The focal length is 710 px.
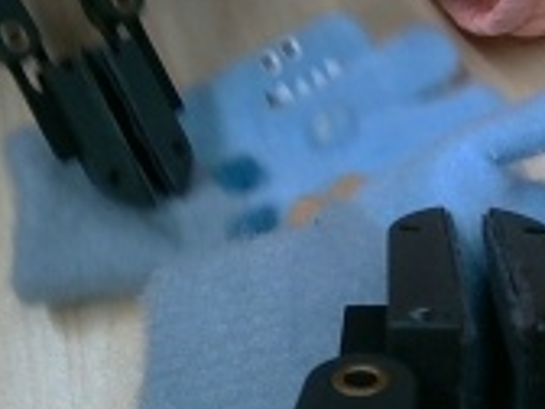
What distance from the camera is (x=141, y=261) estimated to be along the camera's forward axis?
18.3 centimetres

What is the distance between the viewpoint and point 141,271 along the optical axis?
0.598 feet

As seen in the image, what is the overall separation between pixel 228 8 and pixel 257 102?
5.1cm

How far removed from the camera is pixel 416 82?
19.9cm

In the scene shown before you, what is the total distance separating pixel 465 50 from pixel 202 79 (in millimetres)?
81

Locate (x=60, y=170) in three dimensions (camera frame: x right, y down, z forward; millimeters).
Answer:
(-56, -9, 202)

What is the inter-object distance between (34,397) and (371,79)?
120 mm

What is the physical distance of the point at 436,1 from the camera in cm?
22.5

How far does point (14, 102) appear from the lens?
23.5 centimetres

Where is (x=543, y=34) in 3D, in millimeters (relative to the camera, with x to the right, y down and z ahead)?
(78, -50, 195)

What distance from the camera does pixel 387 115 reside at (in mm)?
195

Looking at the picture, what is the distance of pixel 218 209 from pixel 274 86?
0.146 ft

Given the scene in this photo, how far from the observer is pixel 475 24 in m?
0.19

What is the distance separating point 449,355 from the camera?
2.76 inches

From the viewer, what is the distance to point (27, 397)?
177 millimetres

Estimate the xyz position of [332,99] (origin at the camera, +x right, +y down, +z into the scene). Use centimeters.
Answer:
(1.8, -3.0, 20.2)
